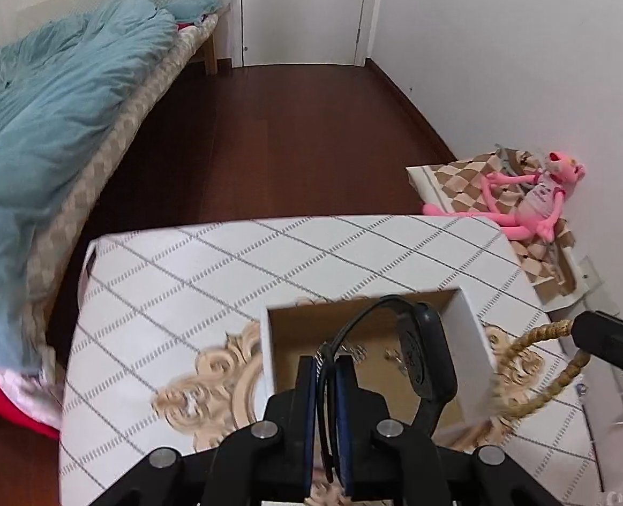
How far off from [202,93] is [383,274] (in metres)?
1.806

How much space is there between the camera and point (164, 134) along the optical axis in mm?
1402

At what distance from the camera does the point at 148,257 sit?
368 mm

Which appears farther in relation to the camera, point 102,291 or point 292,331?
point 102,291

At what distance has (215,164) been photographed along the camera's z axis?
1.244 meters

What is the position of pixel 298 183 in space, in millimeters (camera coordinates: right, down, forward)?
(-49, -251, 1178)

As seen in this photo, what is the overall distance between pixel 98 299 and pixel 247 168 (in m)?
0.978

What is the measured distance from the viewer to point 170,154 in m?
1.283

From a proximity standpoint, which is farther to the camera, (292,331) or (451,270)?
(451,270)

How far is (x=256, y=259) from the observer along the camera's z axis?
0.373 metres

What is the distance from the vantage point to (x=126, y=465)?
0.216m

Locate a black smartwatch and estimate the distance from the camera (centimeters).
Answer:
(422,354), 10.7 centimeters

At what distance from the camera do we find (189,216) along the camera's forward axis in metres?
1.050

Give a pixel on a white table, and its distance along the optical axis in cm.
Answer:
[192,311], 32.5 cm

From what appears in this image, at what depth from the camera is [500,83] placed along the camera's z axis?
86.8 cm

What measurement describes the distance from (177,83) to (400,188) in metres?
1.637

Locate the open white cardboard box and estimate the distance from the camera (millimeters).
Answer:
(267, 344), 233 millimeters

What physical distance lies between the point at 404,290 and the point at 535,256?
0.622 m

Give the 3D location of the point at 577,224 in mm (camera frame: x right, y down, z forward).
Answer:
(686, -92, 646)

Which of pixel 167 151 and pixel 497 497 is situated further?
pixel 167 151
